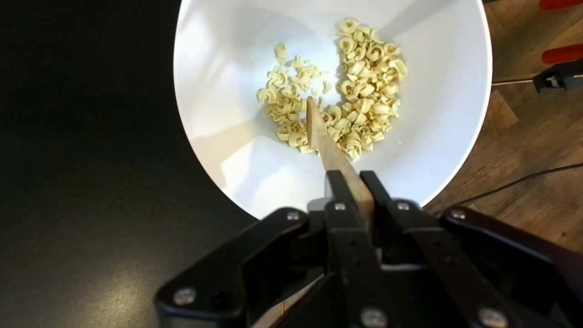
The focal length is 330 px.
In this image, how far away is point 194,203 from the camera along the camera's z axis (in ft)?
1.575

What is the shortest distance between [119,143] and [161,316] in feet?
1.438

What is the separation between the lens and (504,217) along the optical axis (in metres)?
1.356

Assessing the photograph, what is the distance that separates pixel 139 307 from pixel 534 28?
4.931 ft

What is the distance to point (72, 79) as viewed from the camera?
1.437 feet

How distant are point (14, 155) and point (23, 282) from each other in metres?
0.194

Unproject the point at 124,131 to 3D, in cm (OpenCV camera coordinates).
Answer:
(-23.0, -4.5, 45.5)

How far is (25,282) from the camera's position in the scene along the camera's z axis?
1.633 feet

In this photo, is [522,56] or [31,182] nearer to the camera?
[31,182]

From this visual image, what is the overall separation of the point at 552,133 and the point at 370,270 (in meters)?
1.552

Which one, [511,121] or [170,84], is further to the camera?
[511,121]

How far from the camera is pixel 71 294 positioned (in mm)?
506

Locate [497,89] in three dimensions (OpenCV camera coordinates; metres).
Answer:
(0.754, -0.281, 1.238)

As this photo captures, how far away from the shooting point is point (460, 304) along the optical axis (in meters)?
0.073

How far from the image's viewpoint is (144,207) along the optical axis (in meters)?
0.479

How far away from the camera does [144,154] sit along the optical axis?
0.463 meters

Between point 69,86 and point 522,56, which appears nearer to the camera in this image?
point 69,86
